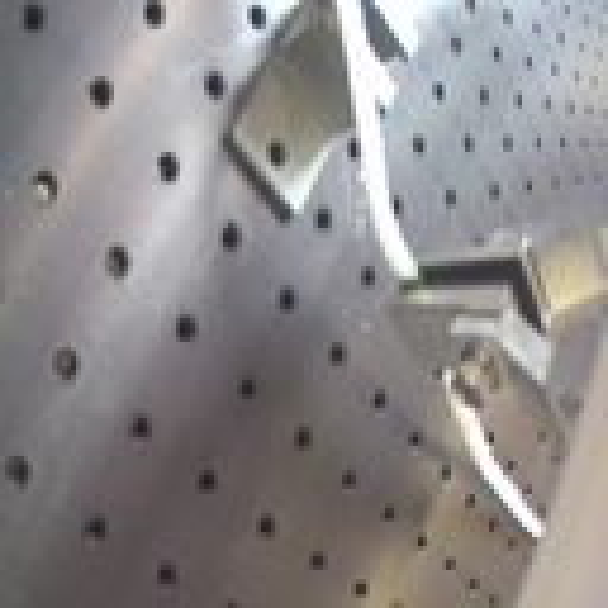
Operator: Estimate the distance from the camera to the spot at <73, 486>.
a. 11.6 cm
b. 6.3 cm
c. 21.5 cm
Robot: a
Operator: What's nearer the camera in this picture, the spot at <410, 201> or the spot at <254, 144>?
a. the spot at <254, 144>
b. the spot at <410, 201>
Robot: a
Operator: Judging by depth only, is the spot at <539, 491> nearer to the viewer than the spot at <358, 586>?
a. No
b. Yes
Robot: a
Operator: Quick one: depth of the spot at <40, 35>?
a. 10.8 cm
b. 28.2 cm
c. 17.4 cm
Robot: a
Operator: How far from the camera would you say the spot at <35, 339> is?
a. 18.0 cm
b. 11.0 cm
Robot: b
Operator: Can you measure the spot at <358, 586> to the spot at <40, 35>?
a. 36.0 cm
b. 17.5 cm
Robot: b
